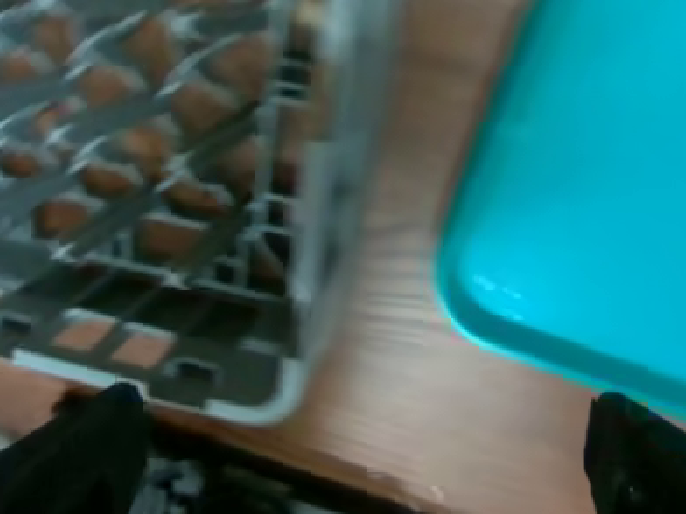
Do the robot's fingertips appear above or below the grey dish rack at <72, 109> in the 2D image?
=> Below.
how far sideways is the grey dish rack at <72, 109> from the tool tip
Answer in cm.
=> 16.3 cm left.
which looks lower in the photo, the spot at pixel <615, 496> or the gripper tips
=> The spot at pixel <615, 496>.
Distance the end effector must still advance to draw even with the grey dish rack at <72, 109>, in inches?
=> 9.2 in.
